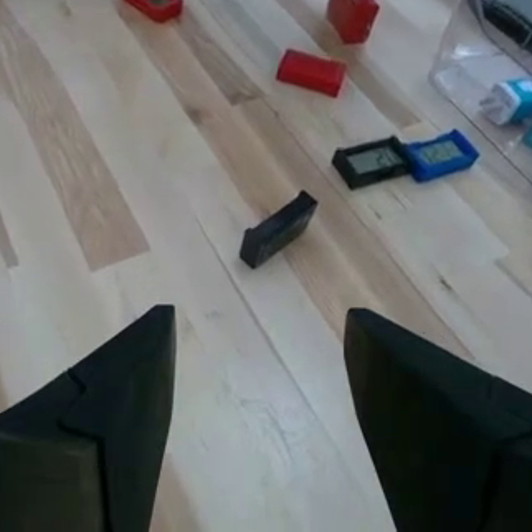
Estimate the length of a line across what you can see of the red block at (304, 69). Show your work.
True span ≈ 6.2 cm
Endpoints: (281, 62), (343, 81)
Apparent span = √((343 − 281)² + (81 − 62)²) = 65 px
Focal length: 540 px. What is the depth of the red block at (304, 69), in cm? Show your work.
Depth = focal length × true span / apparent span = 540 × 6.2 / 65 = 51.5 cm
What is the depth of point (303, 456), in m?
0.325
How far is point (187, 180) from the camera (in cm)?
44.0
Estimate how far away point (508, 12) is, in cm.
61.7
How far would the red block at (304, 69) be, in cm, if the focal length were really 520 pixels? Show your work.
Depth = focal length × true span / apparent span = 520 × 6.2 / 65 = 49.6 cm
